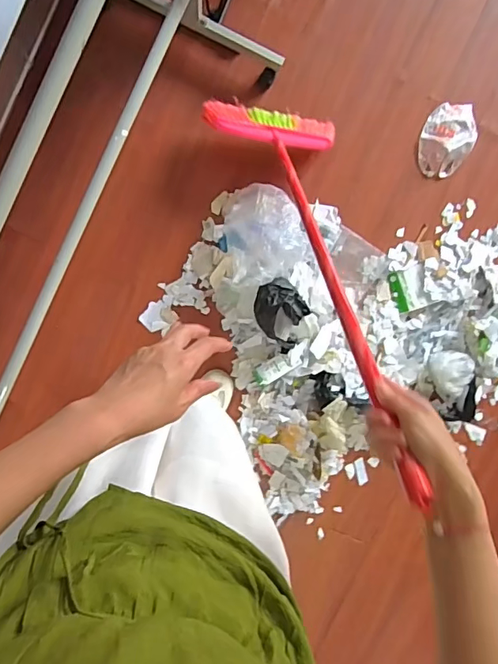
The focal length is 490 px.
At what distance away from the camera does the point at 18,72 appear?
1.014m

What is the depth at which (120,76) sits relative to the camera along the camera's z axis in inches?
48.38

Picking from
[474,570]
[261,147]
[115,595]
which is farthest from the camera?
[261,147]

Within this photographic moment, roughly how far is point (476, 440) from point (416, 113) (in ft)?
2.940

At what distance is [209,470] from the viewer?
2.178 ft

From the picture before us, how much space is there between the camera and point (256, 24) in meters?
1.206

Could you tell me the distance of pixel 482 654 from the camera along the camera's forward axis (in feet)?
1.270

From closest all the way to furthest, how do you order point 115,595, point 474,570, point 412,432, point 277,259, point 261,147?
point 115,595
point 474,570
point 412,432
point 277,259
point 261,147

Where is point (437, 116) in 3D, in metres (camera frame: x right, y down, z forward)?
(0.490, -0.560, 1.268)

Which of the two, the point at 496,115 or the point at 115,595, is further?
the point at 496,115

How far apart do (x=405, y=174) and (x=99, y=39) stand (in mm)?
834

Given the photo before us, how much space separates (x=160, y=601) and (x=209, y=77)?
1.218m

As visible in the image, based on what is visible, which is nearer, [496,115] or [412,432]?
[412,432]

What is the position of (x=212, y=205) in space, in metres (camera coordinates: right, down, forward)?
(-0.094, -0.323, 1.250)

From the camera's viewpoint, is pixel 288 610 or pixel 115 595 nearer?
pixel 115 595

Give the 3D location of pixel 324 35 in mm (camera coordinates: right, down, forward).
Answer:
(192, -754, 1239)

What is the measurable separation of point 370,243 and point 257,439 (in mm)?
603

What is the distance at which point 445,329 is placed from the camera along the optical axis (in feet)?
4.311

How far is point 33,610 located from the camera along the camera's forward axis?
334 millimetres

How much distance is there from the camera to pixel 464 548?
41.7cm

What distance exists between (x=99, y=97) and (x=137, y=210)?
0.931 feet

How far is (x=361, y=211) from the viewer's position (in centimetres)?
129.8

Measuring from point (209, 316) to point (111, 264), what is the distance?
0.280m
